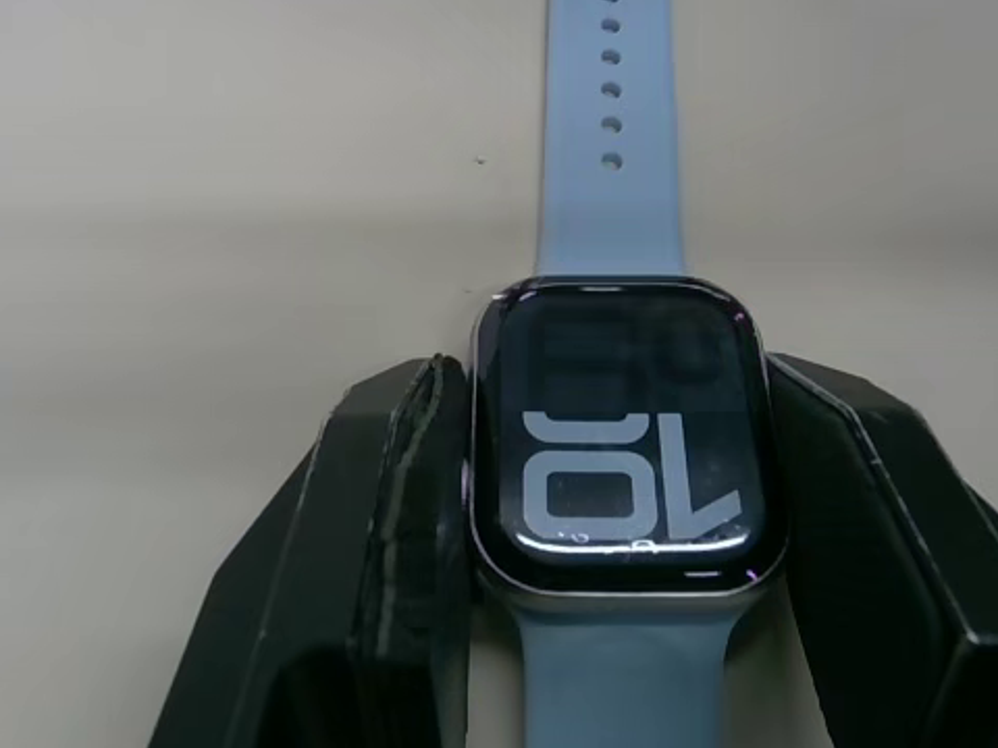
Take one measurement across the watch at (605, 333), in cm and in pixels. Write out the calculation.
True size ~ 3.3 cm
Edges: (472, 352), (748, 313)
Size in pixels = sqrt((748 - 472)**2 + (352 - 313)**2) = 279 px
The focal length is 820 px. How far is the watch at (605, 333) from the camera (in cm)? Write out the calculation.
Distance from the camera = focal length * true size / size in pixels = 820 * 3.3 / 279 = 9.7 cm
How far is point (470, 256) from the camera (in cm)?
11.8
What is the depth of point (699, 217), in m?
0.12
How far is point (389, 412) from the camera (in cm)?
7.5
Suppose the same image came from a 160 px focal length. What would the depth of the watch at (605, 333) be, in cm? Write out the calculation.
Distance from the camera = focal length * true size / size in pixels = 160 * 3.3 / 279 = 1.9 cm
